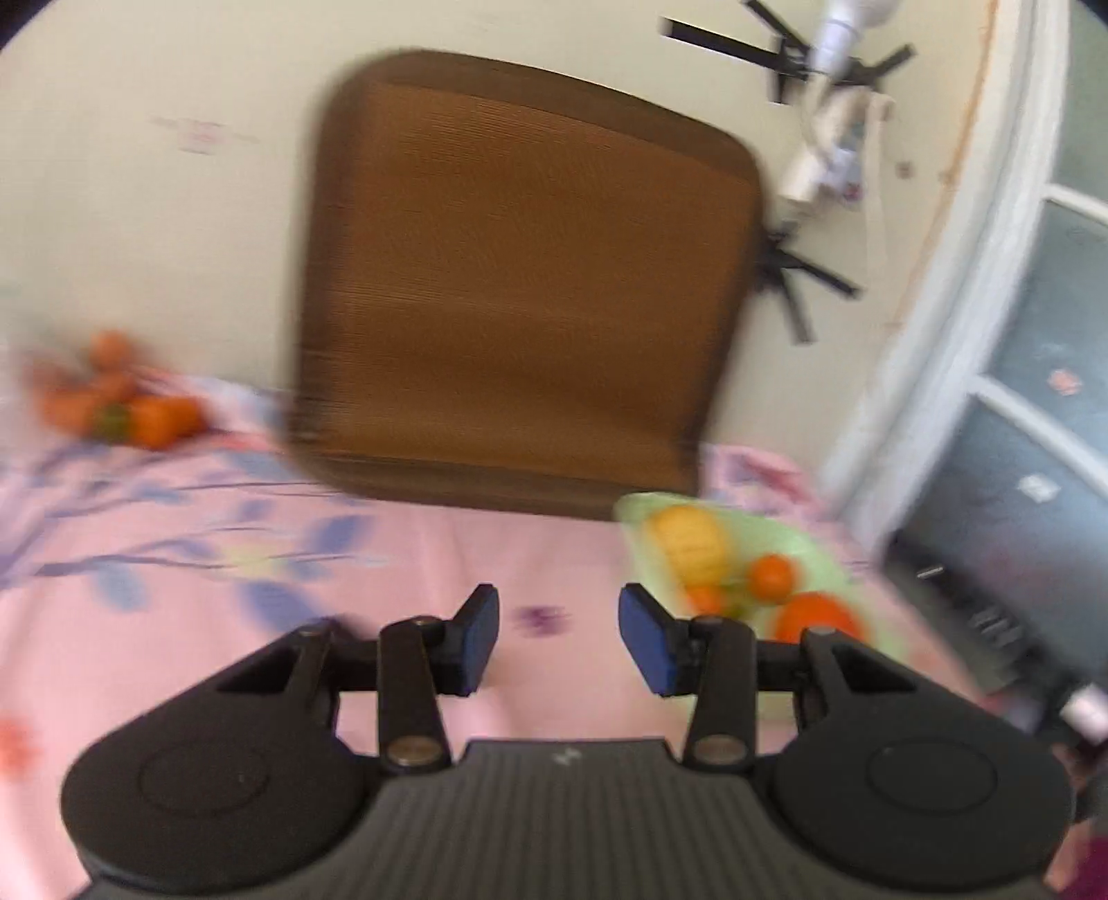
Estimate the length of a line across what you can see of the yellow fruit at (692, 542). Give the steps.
Real size: about 5.7 cm
Endpoints: (670, 506), (719, 585)
Size in pixels = sqrt((719 - 670)^2 + (585 - 506)^2) = 93 px
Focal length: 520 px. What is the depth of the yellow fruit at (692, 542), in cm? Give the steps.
Depth = focal length * real size / size in pixels = 520 * 5.7 / 93 = 31.9 cm
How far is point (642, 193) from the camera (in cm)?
35.7
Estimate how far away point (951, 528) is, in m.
0.48
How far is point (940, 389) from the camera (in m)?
0.49
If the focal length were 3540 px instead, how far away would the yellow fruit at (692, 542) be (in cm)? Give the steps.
Depth = focal length * real size / size in pixels = 3540 * 5.7 / 93 = 217.0 cm
